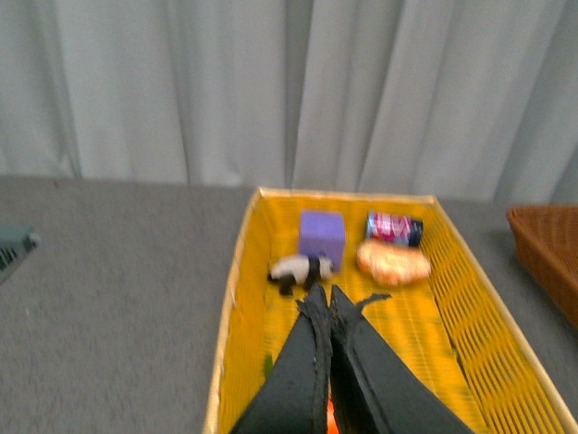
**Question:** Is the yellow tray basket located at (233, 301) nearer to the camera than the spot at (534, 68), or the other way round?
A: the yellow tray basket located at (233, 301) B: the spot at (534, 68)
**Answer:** A

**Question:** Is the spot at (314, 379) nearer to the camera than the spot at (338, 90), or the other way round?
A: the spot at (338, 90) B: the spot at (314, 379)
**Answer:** B

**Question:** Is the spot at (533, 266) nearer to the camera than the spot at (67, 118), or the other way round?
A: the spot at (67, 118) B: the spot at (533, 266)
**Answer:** B

